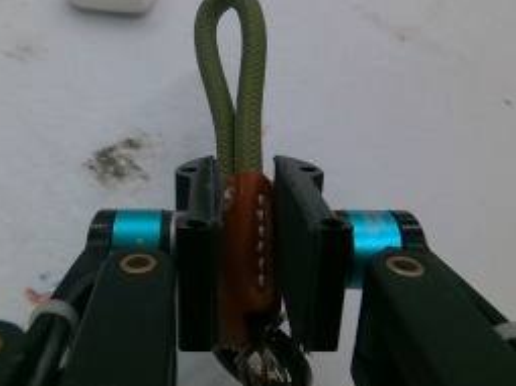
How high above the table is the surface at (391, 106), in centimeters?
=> 0.0
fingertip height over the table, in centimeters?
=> 3.7
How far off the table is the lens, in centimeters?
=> 13.7
